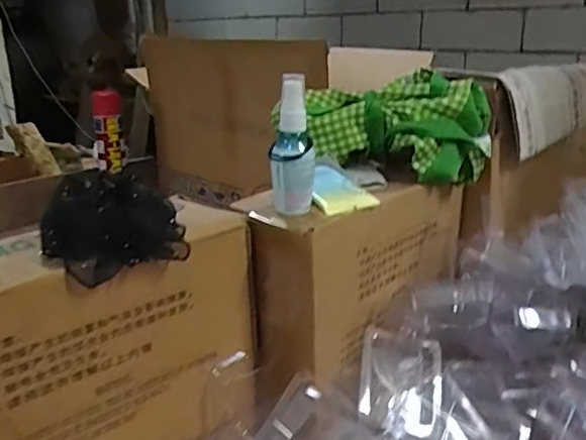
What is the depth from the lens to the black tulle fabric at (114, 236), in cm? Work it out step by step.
Opposite edges: (39, 226), (186, 227)
Real size across the line of sight ~ 11.0 cm
Apparent size = sqrt((186 - 39)**2 + (227 - 226)**2) = 147 px
Focal length ~ 600 px
Depth = focal length * real size / apparent size = 600 * 11.0 / 147 = 44.9 cm
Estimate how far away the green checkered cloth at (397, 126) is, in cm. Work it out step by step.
Opposite edges: (306, 120), (491, 120)
Real size across the line of sight ~ 20.1 cm
Apparent size = 491 - 306 = 185 px
Depth = focal length * real size / apparent size = 600 * 20.1 / 185 = 65.2 cm
